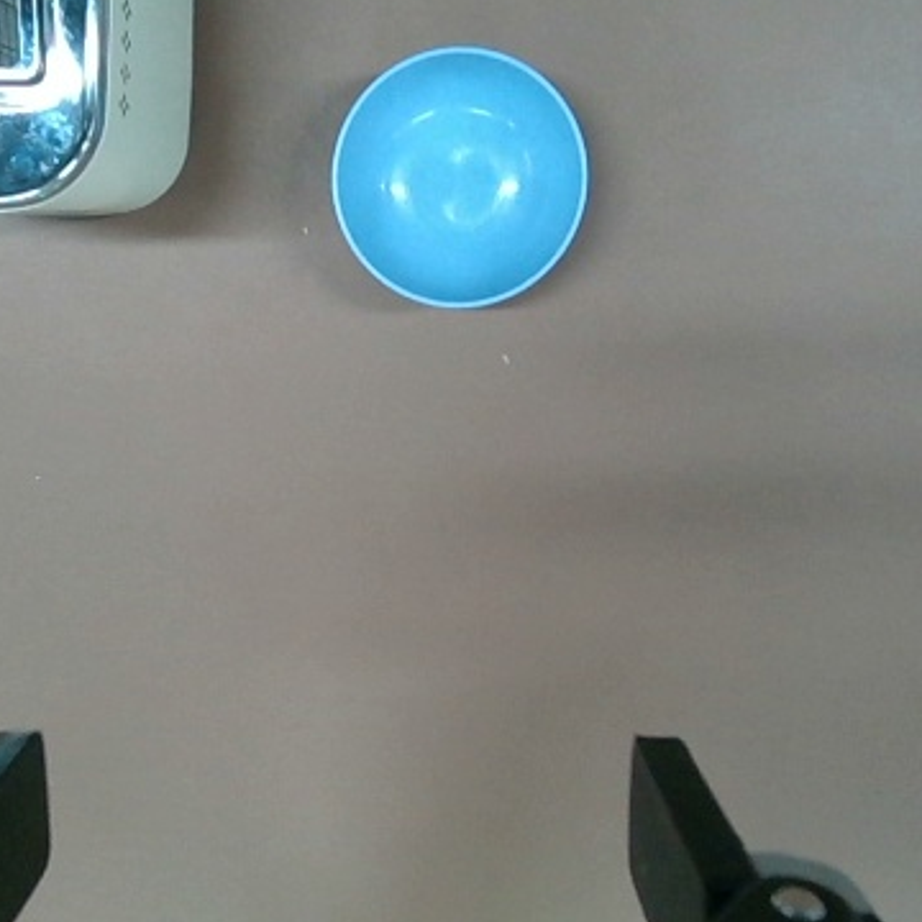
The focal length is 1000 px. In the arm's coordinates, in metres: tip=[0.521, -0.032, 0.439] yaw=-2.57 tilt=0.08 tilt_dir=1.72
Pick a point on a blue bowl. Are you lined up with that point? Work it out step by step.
Blue bowl: pixel (462, 177)
Spot straight below the gripper: (406, 409)
Error right in the picture ≈ 0.034 m
Error up in the picture ≈ 0.134 m
Picture right, in the arm's axes = (cos(yaw), sin(yaw)) = (cos(-2.57), sin(-2.57)) = (-0.841, -0.541)
Picture up, in the arm's axes = (-sin(yaw), cos(yaw)) = (0.541, -0.841)
Move = error right * picture right + error up * picture up = 0.034 * (-0.841, -0.541) + 0.134 * (0.541, -0.841) = (0.044, -0.131) m
New position = tip + move = (0.521, -0.032) + (0.044, -0.131) = (0.565, -0.163) m
Distance to move = sqrt(0.044^2 + (-0.131)^2) = 0.138 m
Lined up (within 0.02 m)? 0.138 >= 0.02, so no
